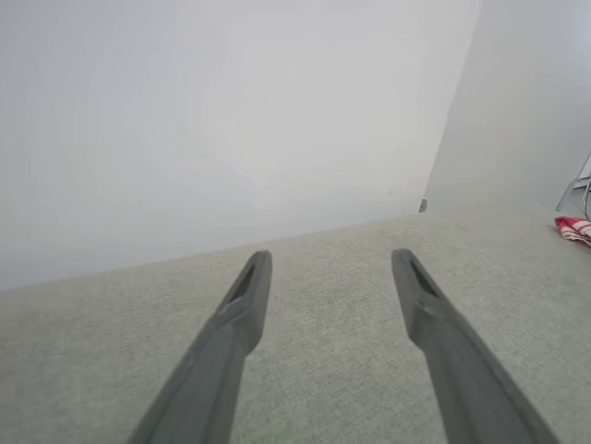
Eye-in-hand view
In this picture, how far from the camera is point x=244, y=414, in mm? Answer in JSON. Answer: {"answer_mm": 147}
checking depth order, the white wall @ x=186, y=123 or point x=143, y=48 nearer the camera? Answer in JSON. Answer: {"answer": "point x=143, y=48"}
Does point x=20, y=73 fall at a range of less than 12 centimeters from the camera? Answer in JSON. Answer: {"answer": false}
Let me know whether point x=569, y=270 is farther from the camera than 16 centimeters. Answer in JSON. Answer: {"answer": true}
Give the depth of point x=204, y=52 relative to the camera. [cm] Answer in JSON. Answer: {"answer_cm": 32.7}
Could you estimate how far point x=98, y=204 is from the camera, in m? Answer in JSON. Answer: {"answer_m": 0.355}
